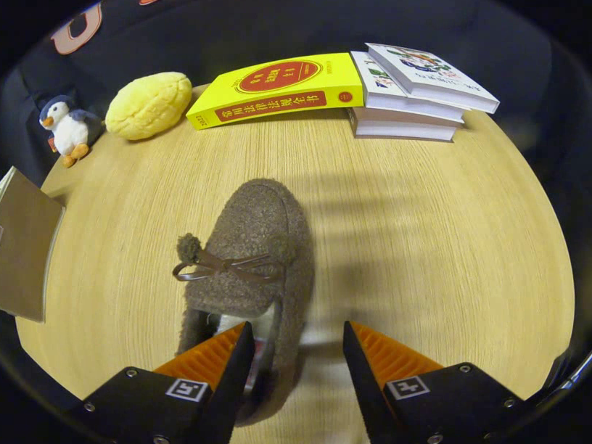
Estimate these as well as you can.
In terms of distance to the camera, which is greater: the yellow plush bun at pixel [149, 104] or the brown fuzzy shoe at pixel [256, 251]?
That would be the yellow plush bun.
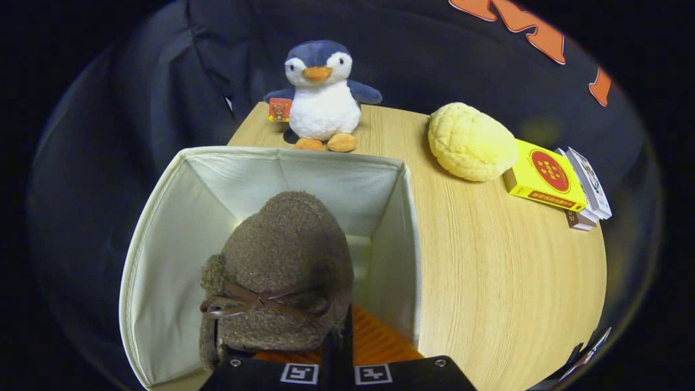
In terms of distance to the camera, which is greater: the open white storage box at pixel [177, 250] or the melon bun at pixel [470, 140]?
That would be the melon bun.
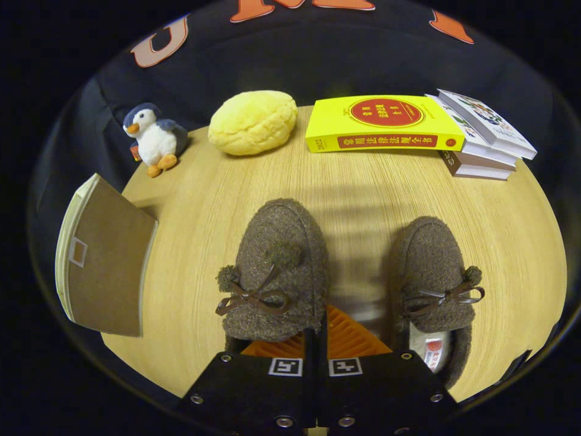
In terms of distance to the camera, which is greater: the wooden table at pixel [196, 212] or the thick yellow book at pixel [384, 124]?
That would be the wooden table.
